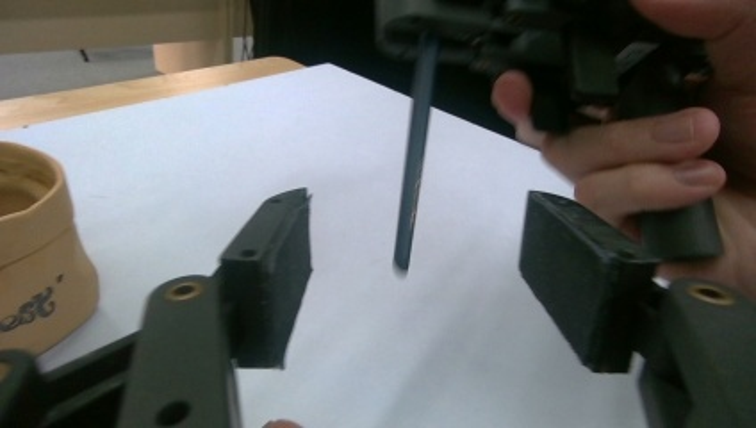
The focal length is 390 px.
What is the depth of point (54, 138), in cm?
30.8
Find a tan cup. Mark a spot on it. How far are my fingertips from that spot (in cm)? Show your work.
Where the fingertips would meet: pixel (411, 220), depth ≈ 11.2 cm
Tan cup: pixel (49, 275), depth ≈ 16.0 cm
Ahead = object depth − fingertip depth = 16.0 − 11.2 = 4.8 cm
Right of the fingertips ≈ -14.7 cm
Down from the fingertips ≈ 2.4 cm
Straight-line distance = √(ahead² + right² + down²) = √(4.8² + (-14.7)² + 2.4²) = 15.6 cm
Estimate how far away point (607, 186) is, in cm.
14.3
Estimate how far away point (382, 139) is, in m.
0.428
